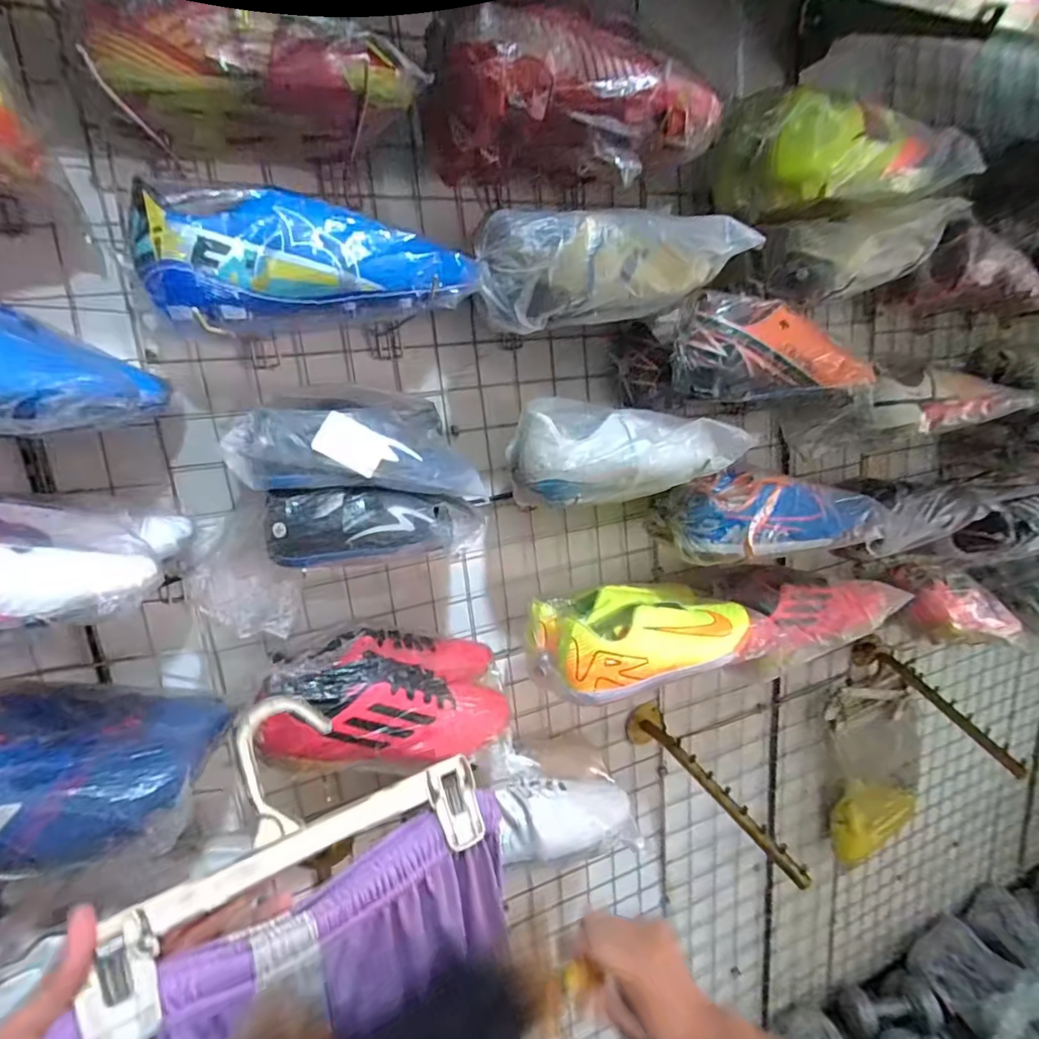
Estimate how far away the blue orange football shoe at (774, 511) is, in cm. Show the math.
Opposite edges: (668, 517), (882, 517)
Physical size parallel to the image plane ≈ 26.7 cm
Apparent size = 882 - 668 = 214 px
Focal length ≈ 550 px
Distance = focal length · physical size / apparent size = 550 · 26.7 / 214 = 68.6 cm
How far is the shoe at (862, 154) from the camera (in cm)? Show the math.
Opposite edges: (709, 183), (976, 143)
Physical size parallel to the image plane ≈ 30.7 cm
Apparent size = √((976 - 709)² + (183 - 143)²) = 270 px
Distance = focal length · physical size / apparent size = 550 · 30.7 / 270 = 62.5 cm
